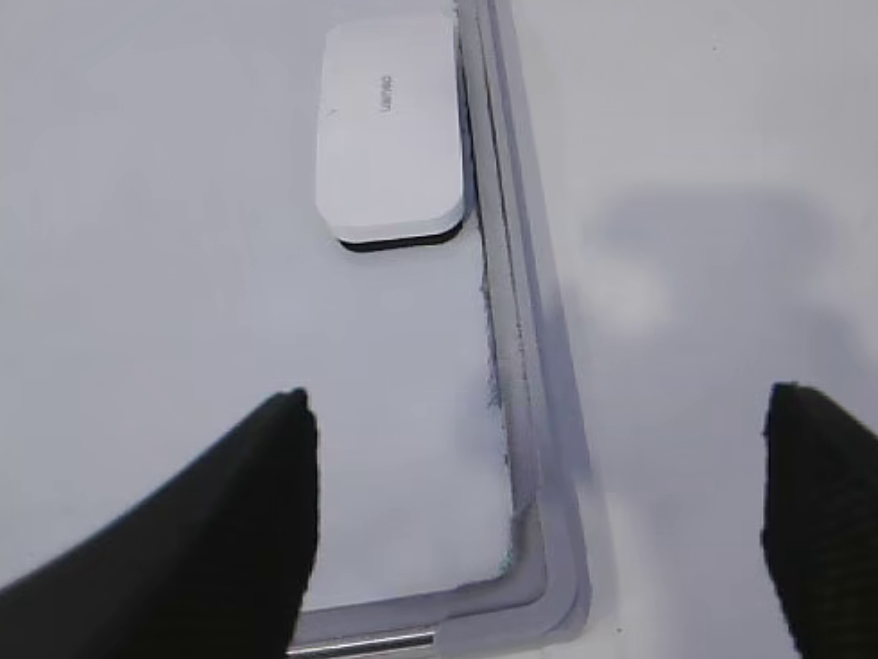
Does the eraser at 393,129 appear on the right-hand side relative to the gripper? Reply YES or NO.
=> NO
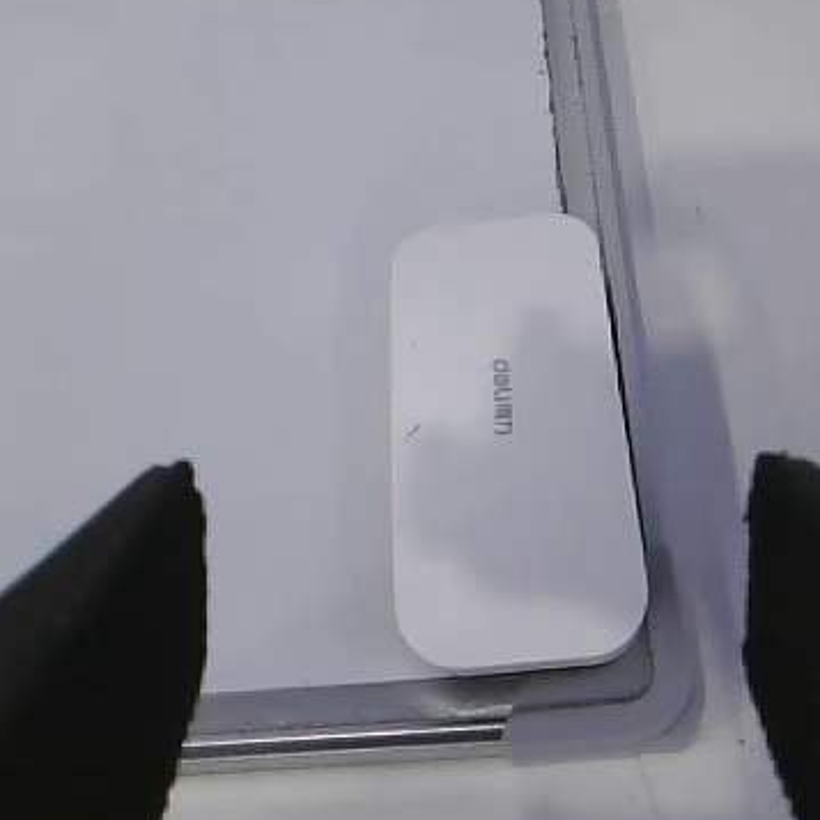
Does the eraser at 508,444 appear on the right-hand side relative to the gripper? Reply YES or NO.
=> YES
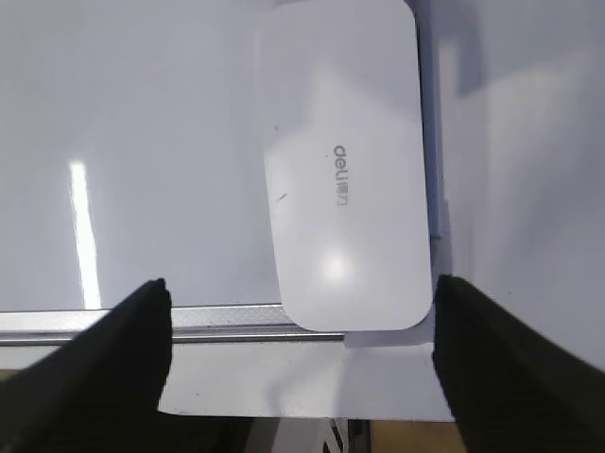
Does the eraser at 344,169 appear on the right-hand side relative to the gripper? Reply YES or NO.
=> YES
